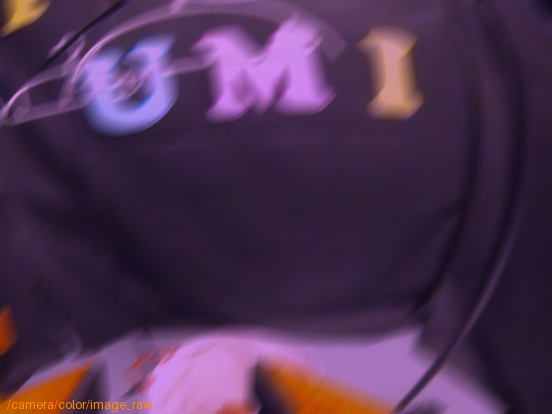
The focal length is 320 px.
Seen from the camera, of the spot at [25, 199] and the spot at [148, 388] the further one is the spot at [25, 199].
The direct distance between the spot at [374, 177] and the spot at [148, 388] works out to 95 centimetres.
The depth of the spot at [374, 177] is 100 centimetres.
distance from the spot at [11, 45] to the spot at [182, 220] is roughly 99 centimetres
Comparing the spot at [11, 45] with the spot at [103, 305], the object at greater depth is the spot at [103, 305].
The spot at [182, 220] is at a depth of 104 centimetres.
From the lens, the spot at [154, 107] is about 85 centimetres away.
